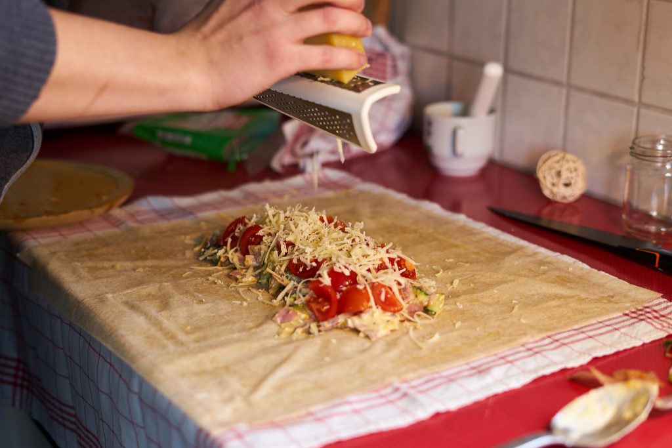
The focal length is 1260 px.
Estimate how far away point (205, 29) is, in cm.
110.5
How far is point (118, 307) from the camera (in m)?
1.204
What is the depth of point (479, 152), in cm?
161.7
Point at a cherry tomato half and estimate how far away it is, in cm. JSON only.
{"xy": [323, 301], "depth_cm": 117.0}
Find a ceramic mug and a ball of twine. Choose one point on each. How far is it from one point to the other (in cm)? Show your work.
Ceramic mug: pixel (457, 138), depth ≈ 159.9 cm
Ball of twine: pixel (561, 176), depth ≈ 148.3 cm
Gap across the image ≈ 12.2 cm
Depth gap = 159.9 − 148.3 = 11.6 cm
Straight-line distance = √(gap across the image² + depth gap²) = √(12.2² + 11.6²) = 16.8 cm
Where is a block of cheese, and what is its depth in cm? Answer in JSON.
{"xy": [338, 42], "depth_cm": 114.2}
